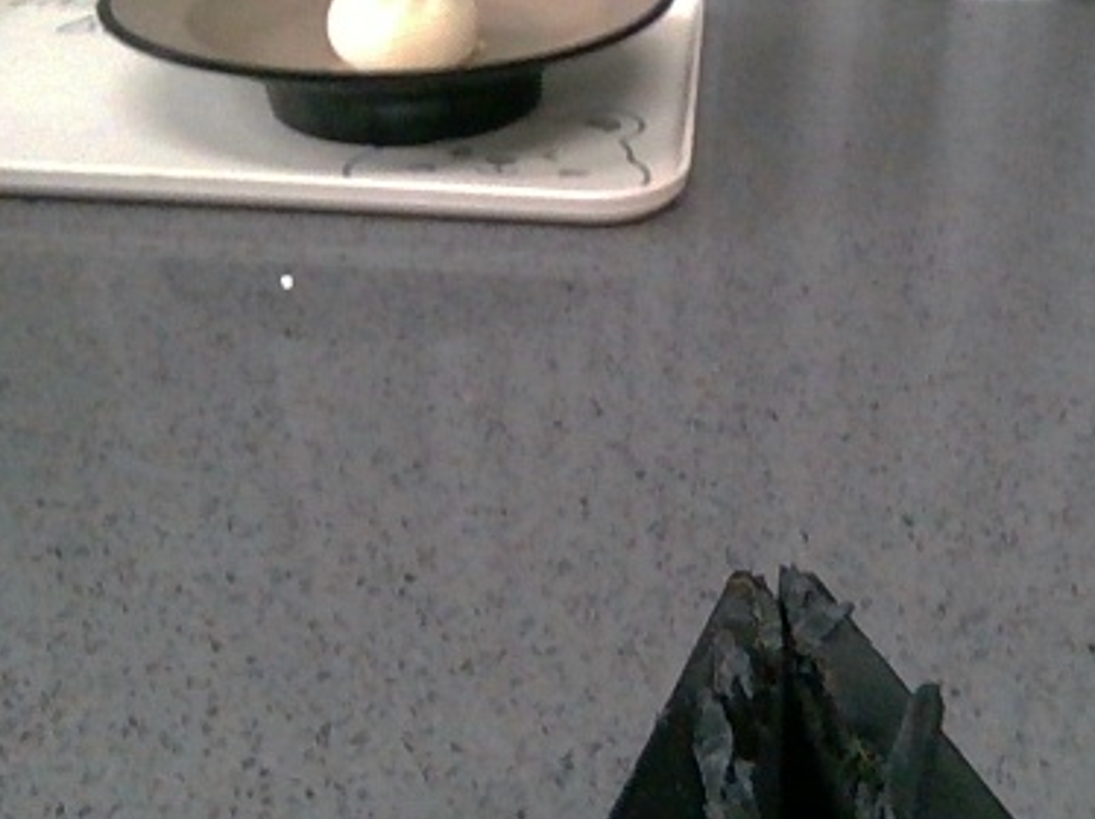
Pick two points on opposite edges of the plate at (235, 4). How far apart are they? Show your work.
Physical size ≈ 19.0 cm
Opposite edges: (109, 32), (636, 32)
Apparent size = 636 - 109 = 527 px
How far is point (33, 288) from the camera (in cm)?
36.5
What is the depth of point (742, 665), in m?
0.084
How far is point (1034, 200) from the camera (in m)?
0.434
